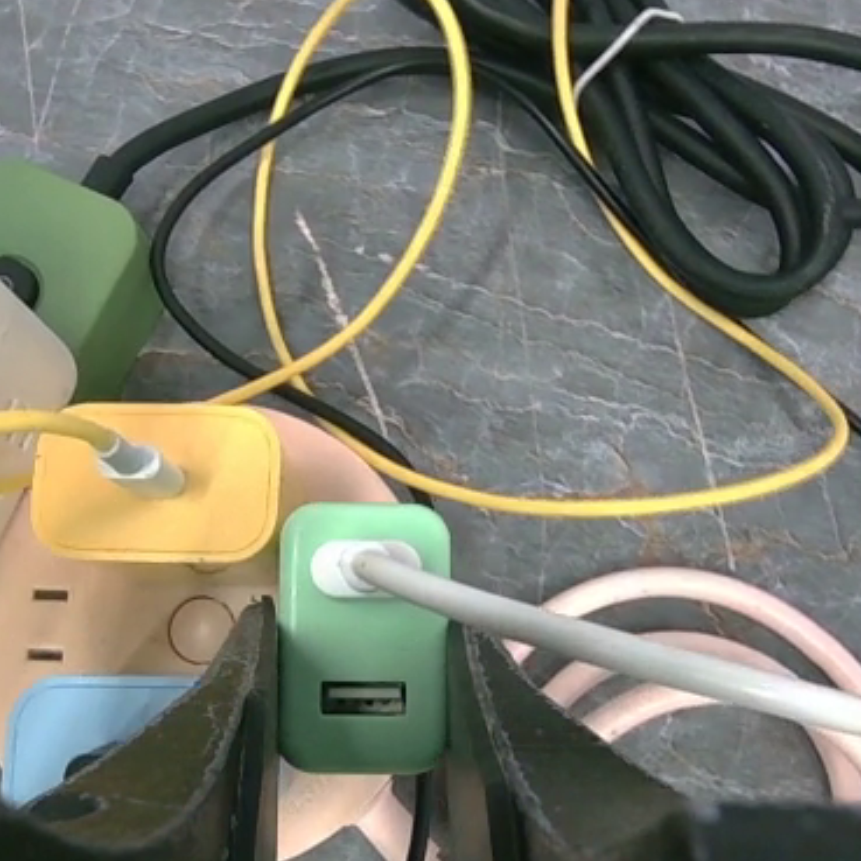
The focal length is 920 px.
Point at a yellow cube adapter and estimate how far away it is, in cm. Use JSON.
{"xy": [225, 449], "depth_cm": 15.1}
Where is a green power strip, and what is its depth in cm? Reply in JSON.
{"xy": [73, 234], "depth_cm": 20.7}
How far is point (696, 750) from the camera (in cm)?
21.2
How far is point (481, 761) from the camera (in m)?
0.09
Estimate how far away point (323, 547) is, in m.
0.13
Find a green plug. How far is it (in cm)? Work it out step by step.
Location: (365, 705)
Edges: (361, 773), (365, 505)
Apparent size = sqrt((365 - 361)**2 + (773 - 505)**2) = 268 px
Real size ~ 3.9 cm
Distance = focal length * real size / apparent size = 920 * 3.9 / 268 = 13.4 cm
